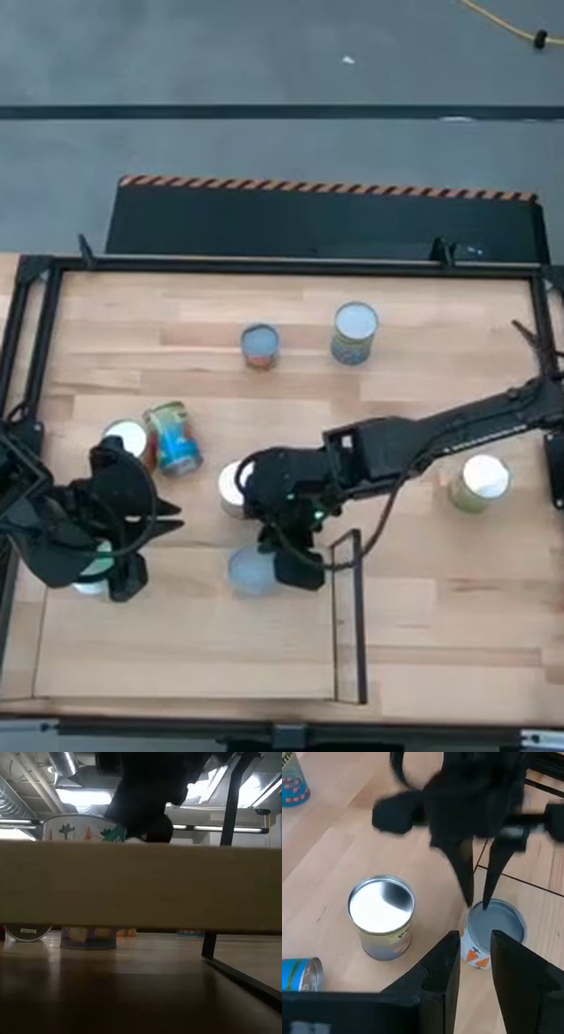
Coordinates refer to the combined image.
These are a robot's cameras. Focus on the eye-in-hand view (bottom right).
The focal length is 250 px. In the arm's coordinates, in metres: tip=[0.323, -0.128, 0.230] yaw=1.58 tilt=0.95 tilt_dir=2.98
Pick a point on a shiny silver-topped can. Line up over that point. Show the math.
Shiny silver-topped can: pixel (382, 907)
Where the gripper would land: (414, 1017)
Gap right in the image: about -0.050 m
Gap up in the image: about 0.087 m
Image right, in the arm's axes = (cos(yaw), sin(yaw)) = (cos(1.58), sin(1.58)) = (-0.009, 1.000)
Image up, in the arm's axes = (-sin(yaw), cos(yaw)) = (-1.000, -0.009)
Move = gap right * image right + gap up * image up = -0.050 * (-0.009, 1.000) + 0.087 * (-1.000, -0.009) = (-0.087, -0.051) m
Goal = tip + move = (0.323, -0.128) + (-0.087, -0.051) = (0.236, -0.179) m
Length of the move = sqrt((-0.087)^2 + (-0.051)^2) = 0.101 m
Lined up to begin with (within 0.02 m)? 0.101 >= 0.02, so no
